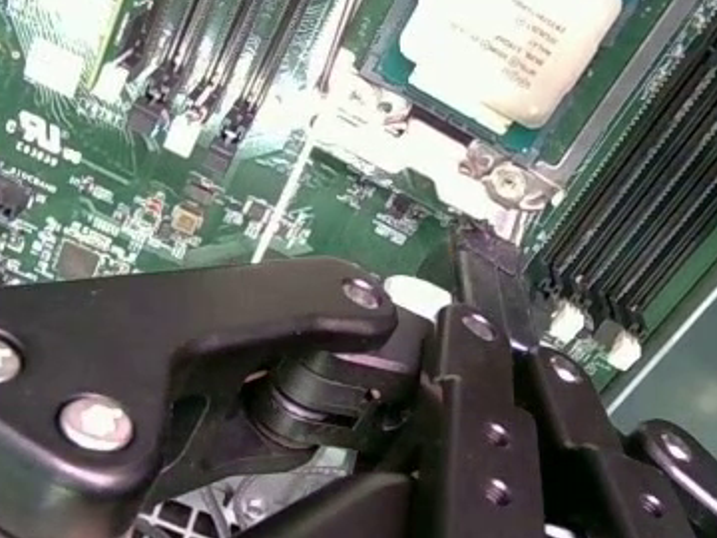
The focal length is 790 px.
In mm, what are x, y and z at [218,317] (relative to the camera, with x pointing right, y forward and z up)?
(-17, 97, -6)

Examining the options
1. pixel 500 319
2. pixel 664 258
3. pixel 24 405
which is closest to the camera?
pixel 24 405

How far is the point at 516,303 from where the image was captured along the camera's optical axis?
0.147 metres

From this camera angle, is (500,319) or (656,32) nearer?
(500,319)

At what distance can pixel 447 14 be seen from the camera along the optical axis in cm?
19.0

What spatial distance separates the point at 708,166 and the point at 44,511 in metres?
0.192

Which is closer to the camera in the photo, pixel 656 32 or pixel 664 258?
pixel 656 32

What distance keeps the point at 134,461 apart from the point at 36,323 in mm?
20

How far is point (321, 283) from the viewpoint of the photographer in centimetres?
11.5

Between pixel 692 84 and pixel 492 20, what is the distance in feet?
0.181

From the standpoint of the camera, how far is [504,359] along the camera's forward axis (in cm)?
11.9

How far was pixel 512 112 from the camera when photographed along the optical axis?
0.200m

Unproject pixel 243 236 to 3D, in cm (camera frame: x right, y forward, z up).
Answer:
(-3.3, 23.2, 0.9)

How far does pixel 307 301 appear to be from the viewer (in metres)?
0.110

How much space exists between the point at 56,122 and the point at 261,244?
0.063 m

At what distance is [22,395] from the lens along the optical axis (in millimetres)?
72

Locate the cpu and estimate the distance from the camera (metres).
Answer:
[526, 6], 0.187 metres

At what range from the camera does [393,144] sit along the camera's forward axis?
0.206 meters
